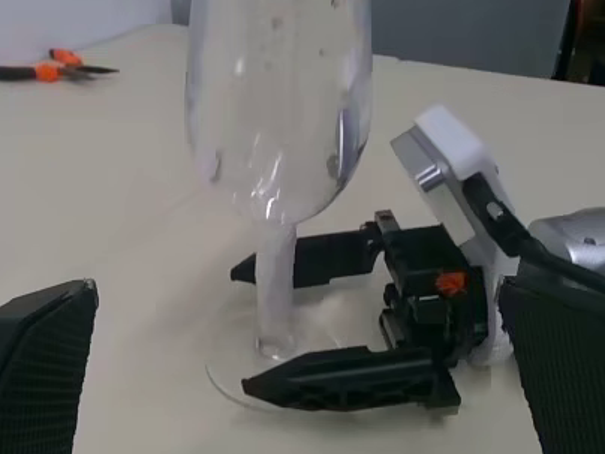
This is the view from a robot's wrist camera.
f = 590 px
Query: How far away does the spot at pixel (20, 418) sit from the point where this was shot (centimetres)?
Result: 6.7cm
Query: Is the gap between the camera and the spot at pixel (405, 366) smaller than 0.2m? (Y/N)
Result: N
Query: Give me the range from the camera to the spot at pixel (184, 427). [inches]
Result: 10.0in
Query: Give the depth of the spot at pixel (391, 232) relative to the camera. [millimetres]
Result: 305mm
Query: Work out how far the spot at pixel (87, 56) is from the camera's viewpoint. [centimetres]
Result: 77.0cm
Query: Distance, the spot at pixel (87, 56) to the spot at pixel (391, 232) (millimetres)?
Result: 616mm
